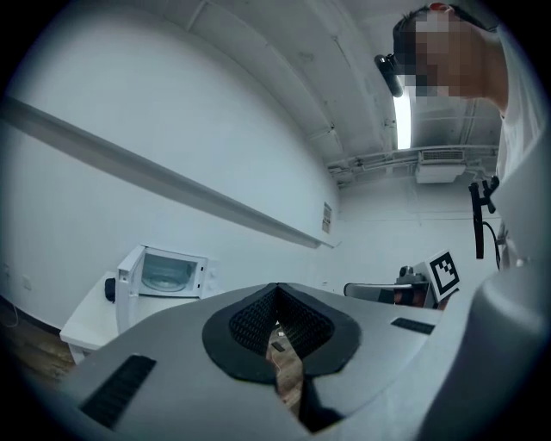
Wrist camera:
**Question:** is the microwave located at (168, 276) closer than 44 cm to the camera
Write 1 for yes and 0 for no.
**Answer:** 0

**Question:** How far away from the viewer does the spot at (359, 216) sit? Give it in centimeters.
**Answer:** 261.4

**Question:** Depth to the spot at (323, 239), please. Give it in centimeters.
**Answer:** 227.0

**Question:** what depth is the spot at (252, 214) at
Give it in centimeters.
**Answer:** 133.4

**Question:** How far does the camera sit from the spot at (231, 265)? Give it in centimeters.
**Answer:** 114.5

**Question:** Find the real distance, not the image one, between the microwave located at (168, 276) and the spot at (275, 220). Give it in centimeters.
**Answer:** 109.7

